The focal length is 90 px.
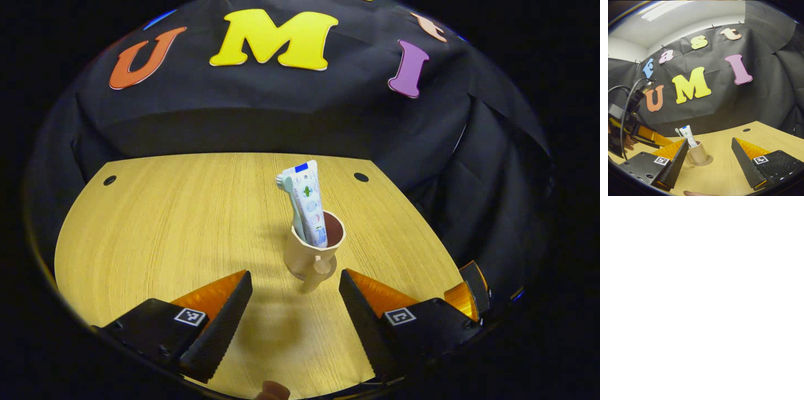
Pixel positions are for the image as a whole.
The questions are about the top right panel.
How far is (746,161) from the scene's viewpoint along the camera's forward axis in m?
0.06

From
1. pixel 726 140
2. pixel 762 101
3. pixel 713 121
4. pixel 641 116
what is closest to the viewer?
pixel 726 140

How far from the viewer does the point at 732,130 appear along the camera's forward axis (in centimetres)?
60.5

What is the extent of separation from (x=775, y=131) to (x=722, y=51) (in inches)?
33.72

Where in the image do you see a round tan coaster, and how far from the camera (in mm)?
(706, 162), 258 mm

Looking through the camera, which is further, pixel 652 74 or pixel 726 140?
pixel 652 74

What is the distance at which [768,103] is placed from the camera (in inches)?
21.25

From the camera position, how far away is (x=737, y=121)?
2.114 feet

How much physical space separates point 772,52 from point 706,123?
3.192ft

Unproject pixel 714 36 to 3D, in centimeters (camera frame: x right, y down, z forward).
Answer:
(8.5, -87.7, 82.1)

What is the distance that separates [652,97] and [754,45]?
129.8 cm

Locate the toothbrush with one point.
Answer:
[677,131]

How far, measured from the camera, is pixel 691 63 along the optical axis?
845mm

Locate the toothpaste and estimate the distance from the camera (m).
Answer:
(688,134), 0.300 m

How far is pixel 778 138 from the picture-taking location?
24.4 cm

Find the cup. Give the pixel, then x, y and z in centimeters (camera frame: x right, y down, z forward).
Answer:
(698, 153), at (-3.1, 22.1, 25.0)

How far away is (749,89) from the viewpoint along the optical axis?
1.960ft

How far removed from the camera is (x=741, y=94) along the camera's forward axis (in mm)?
619

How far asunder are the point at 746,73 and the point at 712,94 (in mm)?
340

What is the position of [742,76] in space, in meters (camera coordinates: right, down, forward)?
(0.275, -0.190, 0.606)
